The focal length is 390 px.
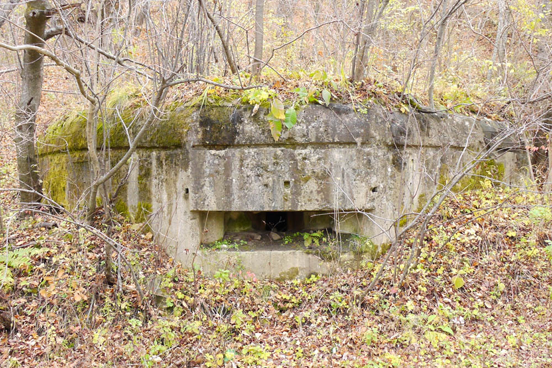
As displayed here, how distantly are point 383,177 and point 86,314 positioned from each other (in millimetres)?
3362

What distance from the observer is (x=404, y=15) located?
10.6 m

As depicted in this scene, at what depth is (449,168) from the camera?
16.2ft

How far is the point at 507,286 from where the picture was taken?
4.14 meters

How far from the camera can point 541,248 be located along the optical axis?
455 cm

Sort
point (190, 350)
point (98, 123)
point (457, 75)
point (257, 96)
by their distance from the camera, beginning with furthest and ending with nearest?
1. point (457, 75)
2. point (98, 123)
3. point (257, 96)
4. point (190, 350)

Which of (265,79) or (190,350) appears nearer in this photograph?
(190,350)

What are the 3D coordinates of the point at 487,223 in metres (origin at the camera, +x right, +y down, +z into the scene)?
(2.65, 0.50, 4.88)

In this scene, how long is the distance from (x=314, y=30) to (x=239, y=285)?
16.0 ft

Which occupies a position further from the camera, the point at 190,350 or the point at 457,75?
the point at 457,75

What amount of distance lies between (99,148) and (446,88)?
16.6 ft

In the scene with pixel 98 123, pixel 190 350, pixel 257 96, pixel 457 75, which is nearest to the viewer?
pixel 190 350

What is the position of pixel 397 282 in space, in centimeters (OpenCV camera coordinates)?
(128, 103, 408)

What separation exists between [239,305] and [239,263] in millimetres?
467

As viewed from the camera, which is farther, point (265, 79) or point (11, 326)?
point (265, 79)

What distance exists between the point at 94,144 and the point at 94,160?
21 centimetres

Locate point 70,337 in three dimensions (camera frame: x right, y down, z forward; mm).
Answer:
(-1835, 1378, 3475)

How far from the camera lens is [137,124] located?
4.55 metres

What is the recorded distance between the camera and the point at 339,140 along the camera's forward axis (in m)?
4.20

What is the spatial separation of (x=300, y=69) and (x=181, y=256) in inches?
114

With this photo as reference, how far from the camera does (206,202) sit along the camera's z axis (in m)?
4.22

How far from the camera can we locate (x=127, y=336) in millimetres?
3562

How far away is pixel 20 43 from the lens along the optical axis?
241 inches
